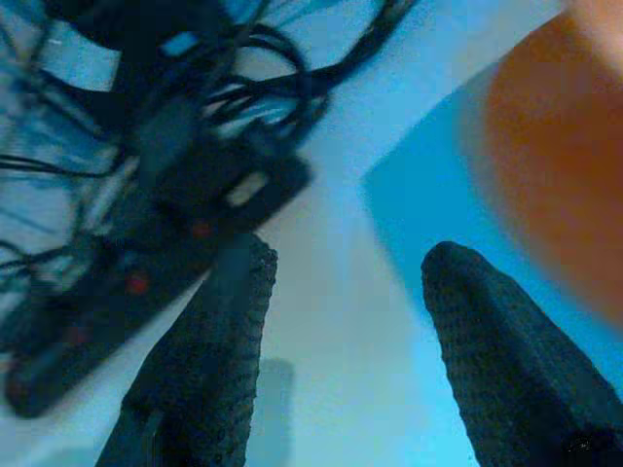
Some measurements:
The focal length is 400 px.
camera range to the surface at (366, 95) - 25.2 centimeters.
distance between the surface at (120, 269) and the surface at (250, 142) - 11.0 centimeters.
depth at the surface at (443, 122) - 21.3 centimeters.
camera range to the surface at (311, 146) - 25.3 centimeters.
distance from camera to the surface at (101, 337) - 23.8 centimeters.
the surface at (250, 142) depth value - 23.3 centimeters.
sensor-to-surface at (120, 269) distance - 23.6 centimeters.
